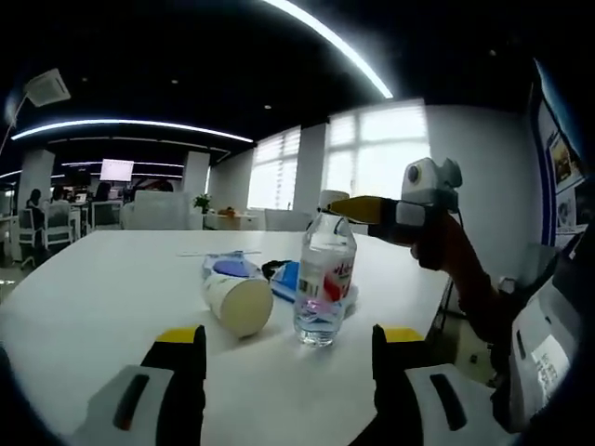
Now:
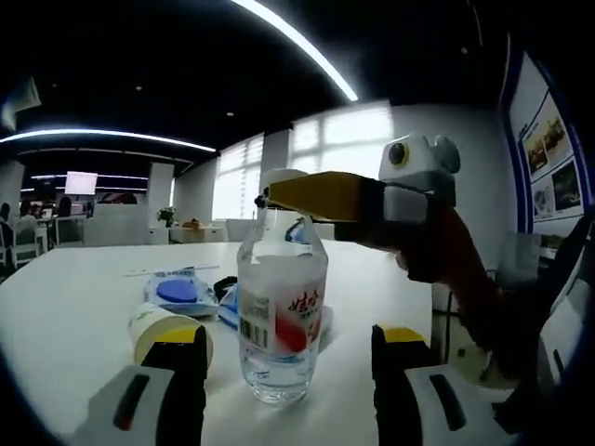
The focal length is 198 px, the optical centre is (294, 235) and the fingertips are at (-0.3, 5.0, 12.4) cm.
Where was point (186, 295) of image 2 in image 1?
[241, 272]
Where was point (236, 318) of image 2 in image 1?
[286, 288]
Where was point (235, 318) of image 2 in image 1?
[285, 289]
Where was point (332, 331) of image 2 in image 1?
[354, 306]
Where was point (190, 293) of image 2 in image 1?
[243, 270]
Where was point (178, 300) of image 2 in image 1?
[235, 275]
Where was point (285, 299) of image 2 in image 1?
[332, 266]
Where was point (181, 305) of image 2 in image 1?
[240, 278]
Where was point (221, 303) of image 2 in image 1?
[272, 279]
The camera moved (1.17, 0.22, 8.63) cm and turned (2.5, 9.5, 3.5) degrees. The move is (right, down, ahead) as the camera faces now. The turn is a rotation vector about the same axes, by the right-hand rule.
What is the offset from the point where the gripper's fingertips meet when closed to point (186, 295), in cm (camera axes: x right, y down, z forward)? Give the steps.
Match in image 1: (241, 272)
Lens distortion: too large to triangulate
Depth by eye ≈ 29.2 cm
Right of the camera ≈ -18.7 cm
Down from the camera ≈ 10.4 cm
Offset = (right, down, depth) - fingertips = (-18.7, 10.4, 29.2) - (-0.3, 5.0, 12.4) = (-18.4, 5.4, 16.8) cm
Would the fingertips close on that exact spot? no
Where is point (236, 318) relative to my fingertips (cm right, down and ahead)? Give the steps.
Match in image 1: (286, 288)
Lens distortion: too large to triangulate
Depth by eye ≈ 23.6 cm
Right of the camera ≈ -7.7 cm
Down from the camera ≈ 10.9 cm
Offset = (right, down, depth) - fingertips = (-7.7, 10.9, 23.6) - (-0.3, 5.0, 12.4) = (-7.4, 5.9, 11.2) cm
Would the fingertips close on that exact spot? no
